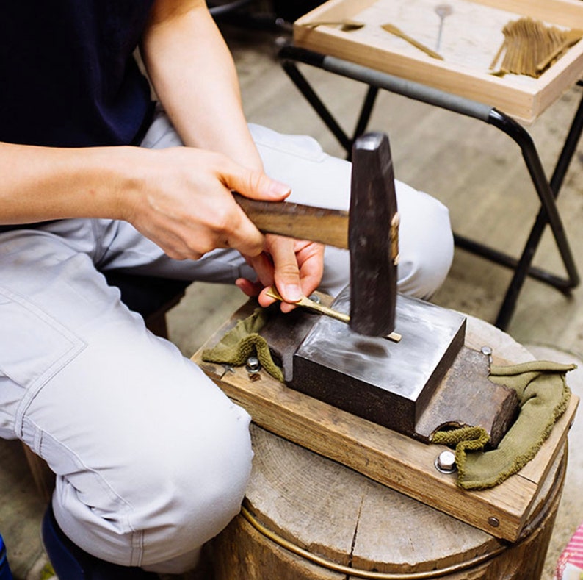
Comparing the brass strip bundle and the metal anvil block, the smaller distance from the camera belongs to the metal anvil block.
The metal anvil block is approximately 147 mm in width.
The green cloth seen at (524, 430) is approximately 83 mm in width.
